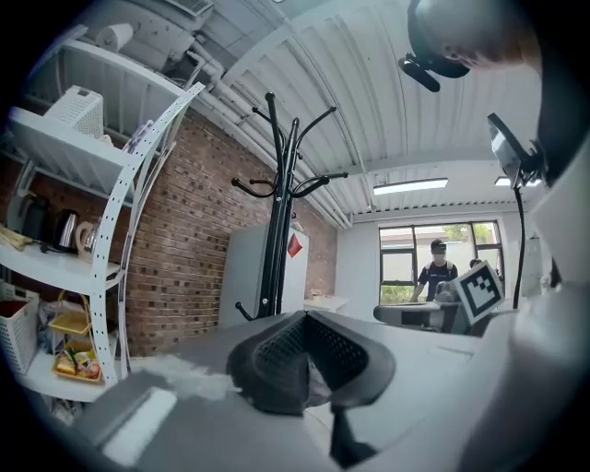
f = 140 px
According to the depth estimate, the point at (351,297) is 3.2 meters from the camera.
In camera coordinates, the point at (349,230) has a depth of 3.7 meters.
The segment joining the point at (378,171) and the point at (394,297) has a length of 2.9 meters.
